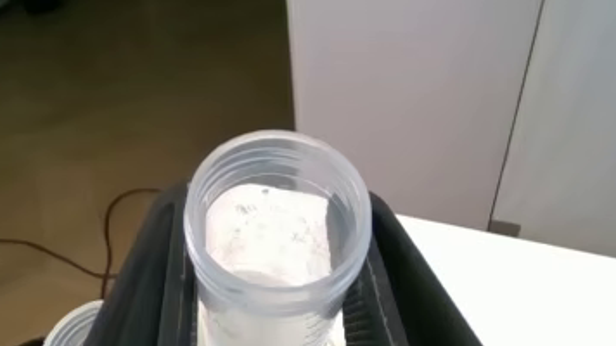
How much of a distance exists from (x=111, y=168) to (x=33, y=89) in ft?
2.300

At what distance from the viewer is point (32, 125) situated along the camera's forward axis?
185.5 centimetres

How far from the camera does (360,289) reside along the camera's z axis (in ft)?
0.334

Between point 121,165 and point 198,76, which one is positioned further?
point 198,76

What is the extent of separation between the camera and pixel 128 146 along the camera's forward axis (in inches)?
67.44

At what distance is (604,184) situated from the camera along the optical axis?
1104mm

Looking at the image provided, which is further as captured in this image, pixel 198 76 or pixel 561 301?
pixel 198 76

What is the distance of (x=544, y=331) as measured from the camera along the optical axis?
0.857ft

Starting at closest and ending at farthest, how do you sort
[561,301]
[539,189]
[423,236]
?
[561,301] < [423,236] < [539,189]

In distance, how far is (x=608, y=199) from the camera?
1122mm

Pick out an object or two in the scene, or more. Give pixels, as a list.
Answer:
- empty clear plastic tube (275, 267)

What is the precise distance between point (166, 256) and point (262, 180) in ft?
0.081

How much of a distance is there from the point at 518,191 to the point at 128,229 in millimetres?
917

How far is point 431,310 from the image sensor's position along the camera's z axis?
91 millimetres

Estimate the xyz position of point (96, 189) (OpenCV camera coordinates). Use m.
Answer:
(-0.615, 0.045, 1.557)

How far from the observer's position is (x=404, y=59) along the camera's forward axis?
38.20 inches

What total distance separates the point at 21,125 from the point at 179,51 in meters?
0.664

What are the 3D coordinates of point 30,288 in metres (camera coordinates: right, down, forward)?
(-0.687, 0.283, 1.280)
